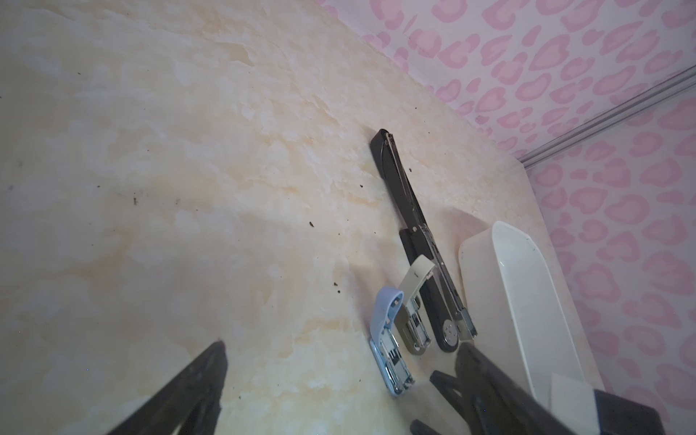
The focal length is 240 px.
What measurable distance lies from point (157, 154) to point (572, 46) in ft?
2.570

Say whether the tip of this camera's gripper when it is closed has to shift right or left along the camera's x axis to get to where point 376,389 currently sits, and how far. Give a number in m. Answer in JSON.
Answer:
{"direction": "right", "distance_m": 0.037}

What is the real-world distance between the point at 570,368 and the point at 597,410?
293 millimetres

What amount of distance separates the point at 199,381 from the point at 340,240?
204 mm

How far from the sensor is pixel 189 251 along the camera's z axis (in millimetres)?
190

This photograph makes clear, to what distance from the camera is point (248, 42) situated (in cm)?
30.4

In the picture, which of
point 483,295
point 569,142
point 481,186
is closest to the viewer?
point 483,295

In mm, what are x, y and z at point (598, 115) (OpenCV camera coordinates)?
(710, -260, 663)

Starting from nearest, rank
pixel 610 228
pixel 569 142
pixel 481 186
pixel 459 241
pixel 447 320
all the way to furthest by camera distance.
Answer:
1. pixel 447 320
2. pixel 459 241
3. pixel 481 186
4. pixel 610 228
5. pixel 569 142

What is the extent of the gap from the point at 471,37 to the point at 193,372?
67.2cm

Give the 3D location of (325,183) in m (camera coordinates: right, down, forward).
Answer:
(-0.016, -0.038, 0.292)

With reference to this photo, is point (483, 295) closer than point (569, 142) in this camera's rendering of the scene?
Yes

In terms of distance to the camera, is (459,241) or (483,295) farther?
(459,241)

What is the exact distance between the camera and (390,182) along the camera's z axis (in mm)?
342

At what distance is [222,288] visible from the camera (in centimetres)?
19.3

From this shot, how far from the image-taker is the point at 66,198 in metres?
0.161

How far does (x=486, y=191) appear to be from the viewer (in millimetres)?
544

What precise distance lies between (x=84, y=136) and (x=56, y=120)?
18 mm

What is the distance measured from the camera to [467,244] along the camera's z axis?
1.231 feet

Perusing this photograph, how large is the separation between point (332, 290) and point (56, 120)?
248 mm

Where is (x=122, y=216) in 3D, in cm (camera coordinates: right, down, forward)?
(-15.5, 0.0, 17.4)

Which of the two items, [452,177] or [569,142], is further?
[569,142]

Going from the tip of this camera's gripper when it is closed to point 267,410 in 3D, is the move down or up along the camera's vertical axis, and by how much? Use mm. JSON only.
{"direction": "down", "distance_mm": 84}

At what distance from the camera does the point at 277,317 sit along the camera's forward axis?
20.9 cm

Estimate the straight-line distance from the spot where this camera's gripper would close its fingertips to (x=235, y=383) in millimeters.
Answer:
127

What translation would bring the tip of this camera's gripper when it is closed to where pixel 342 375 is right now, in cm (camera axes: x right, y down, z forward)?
(0.4, 8.4, 12.7)

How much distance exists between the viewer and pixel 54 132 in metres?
0.170
